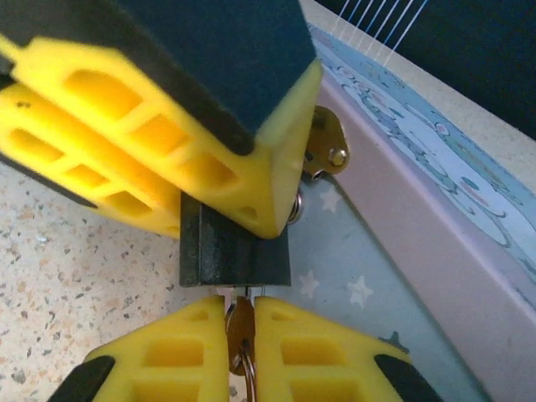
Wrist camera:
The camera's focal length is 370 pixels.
Query: If a printer prints this photo starting from its bottom edge, which of the padlock seen at column 234, row 250 or the key seen at column 240, row 324 gets printed first?
[A] the key [B] the padlock
Result: [A]
Query: Treated as a south-up map, would the key seen at column 240, row 324 lie to the south of the padlock seen at column 234, row 250?
[A] no [B] yes
Result: [A]
